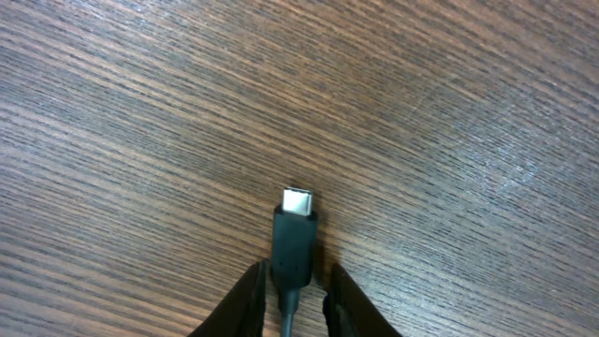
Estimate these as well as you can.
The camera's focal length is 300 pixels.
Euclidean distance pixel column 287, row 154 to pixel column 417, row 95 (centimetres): 3.6
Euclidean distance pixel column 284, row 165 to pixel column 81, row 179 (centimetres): 5.7
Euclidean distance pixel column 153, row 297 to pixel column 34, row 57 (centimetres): 7.6
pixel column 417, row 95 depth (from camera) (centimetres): 7.4
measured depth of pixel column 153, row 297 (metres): 0.099
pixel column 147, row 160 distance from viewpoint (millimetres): 82
